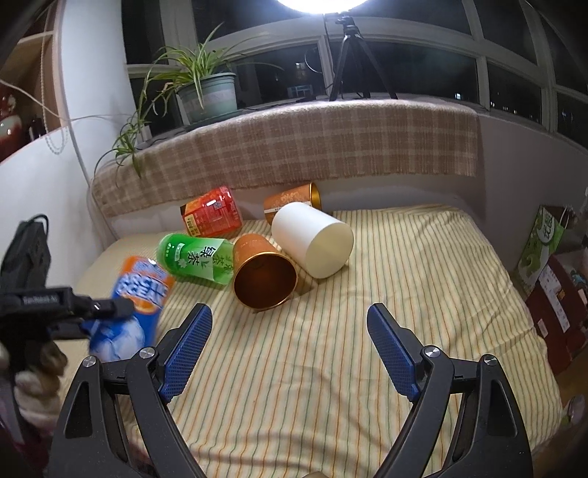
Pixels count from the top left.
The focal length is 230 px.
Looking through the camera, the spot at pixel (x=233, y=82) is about 422 mm away.
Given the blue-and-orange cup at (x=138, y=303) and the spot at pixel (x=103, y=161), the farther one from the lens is the spot at pixel (x=103, y=161).
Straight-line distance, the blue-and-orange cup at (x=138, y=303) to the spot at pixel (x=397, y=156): 411 mm.
